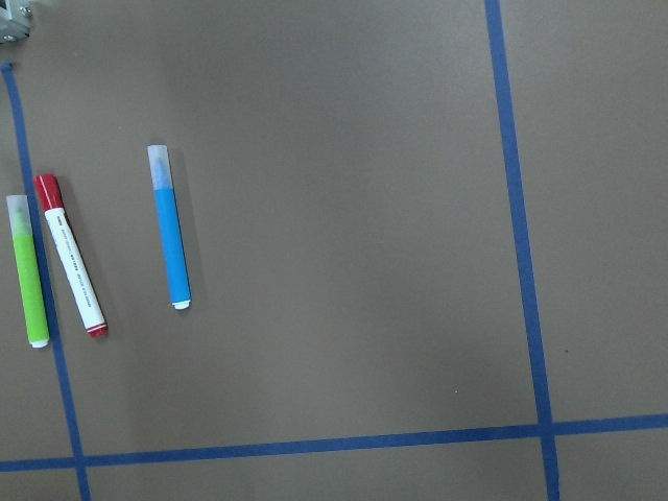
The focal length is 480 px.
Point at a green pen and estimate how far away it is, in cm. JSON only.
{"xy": [17, 203], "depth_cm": 41.8}
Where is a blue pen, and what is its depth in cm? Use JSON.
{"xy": [159, 159], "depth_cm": 38.7}
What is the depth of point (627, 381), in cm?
34.3
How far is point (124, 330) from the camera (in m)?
0.413
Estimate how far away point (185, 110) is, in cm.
39.1
